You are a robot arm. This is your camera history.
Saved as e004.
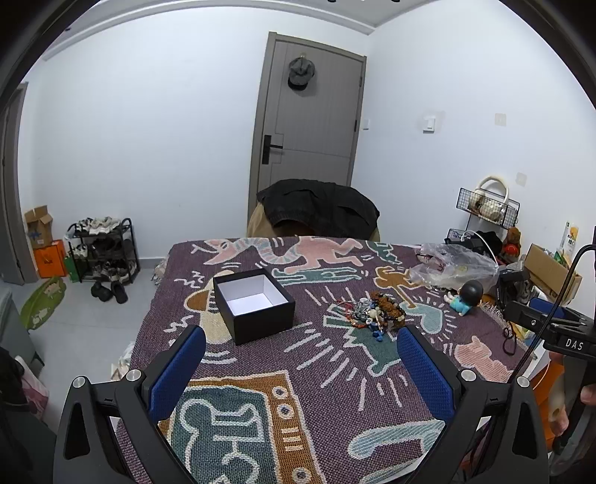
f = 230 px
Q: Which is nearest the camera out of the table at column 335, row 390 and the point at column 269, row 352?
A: The table at column 335, row 390.
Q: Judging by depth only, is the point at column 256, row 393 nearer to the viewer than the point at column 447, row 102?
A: Yes.
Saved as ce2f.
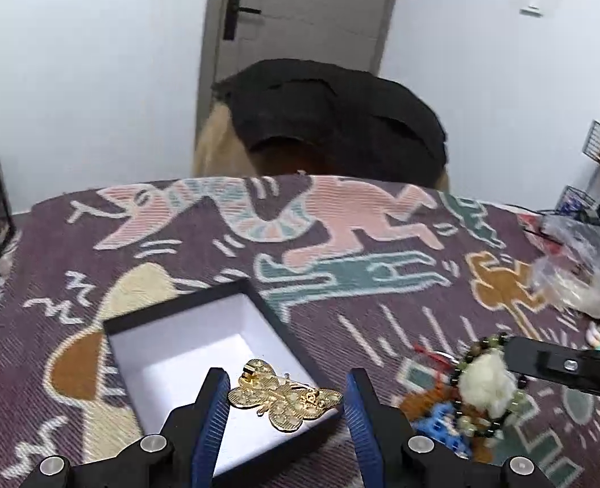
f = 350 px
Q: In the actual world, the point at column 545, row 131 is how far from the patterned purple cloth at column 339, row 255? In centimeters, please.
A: 94.4 cm.
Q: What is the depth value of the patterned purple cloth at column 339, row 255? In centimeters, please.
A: 38.3 cm.
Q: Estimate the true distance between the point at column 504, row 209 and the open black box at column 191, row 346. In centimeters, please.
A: 59.8 cm.
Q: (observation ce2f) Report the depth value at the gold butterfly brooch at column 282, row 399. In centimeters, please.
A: 11.8 cm.
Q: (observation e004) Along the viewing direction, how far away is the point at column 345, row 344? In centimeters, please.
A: 35.7 cm.
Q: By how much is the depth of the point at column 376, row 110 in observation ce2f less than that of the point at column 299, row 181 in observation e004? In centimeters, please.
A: 24.7 cm.
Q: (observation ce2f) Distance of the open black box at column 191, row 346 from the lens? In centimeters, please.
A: 24.2 cm.
